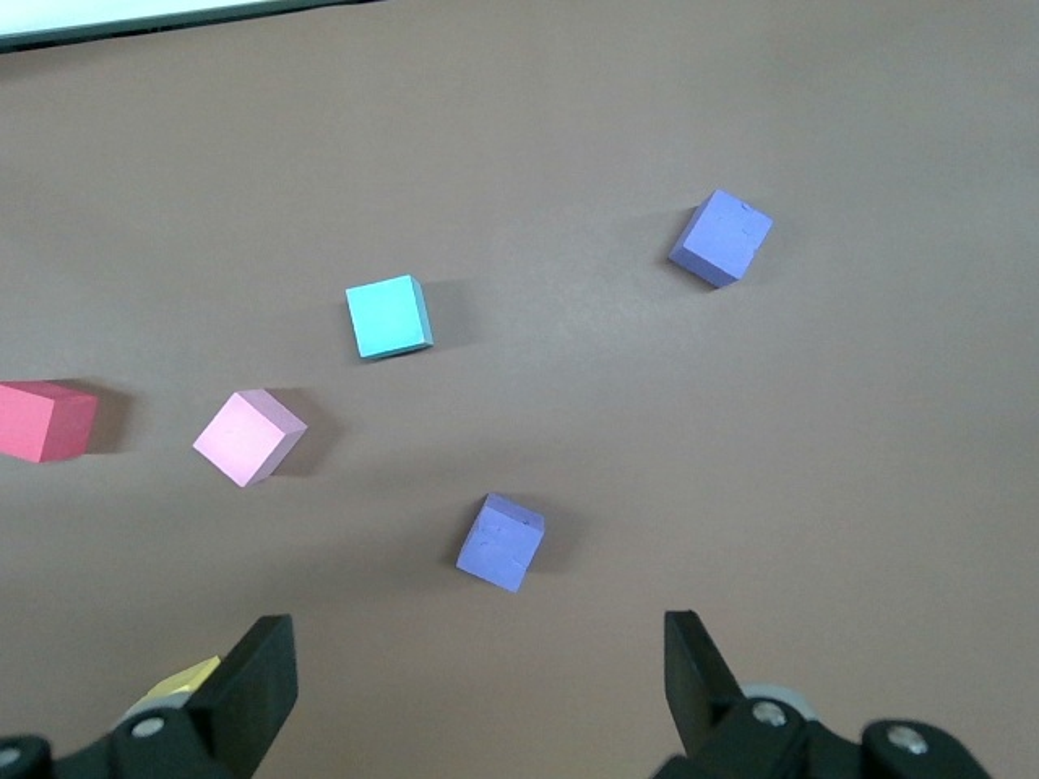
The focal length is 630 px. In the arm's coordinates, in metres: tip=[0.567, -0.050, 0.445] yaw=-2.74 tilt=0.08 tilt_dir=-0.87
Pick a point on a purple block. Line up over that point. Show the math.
Purple block: pixel (500, 541)
Where the gripper would land: (520, 436)
Offset right in the picture ≈ -0.017 m
Offset up in the picture ≈ -0.087 m
Picture right, in the arm's axes = (cos(yaw), sin(yaw)) = (cos(-2.74), sin(-2.74)) = (-0.920, -0.391)
Picture up, in the arm's axes = (-sin(yaw), cos(yaw)) = (0.391, -0.920)
Move = offset right * picture right + offset up * picture up = -0.017 * (-0.920, -0.391) + (-0.087) * (0.391, -0.920) = (-0.018, 0.087) m
New position = tip + move = (0.567, -0.050) + (-0.018, 0.087) = (0.549, 0.037) m
Length of the move = sqrt((-0.018)^2 + 0.087^2) = 0.089 m
Already lined up (within 0.02 m)? 0.089 >= 0.02, so no
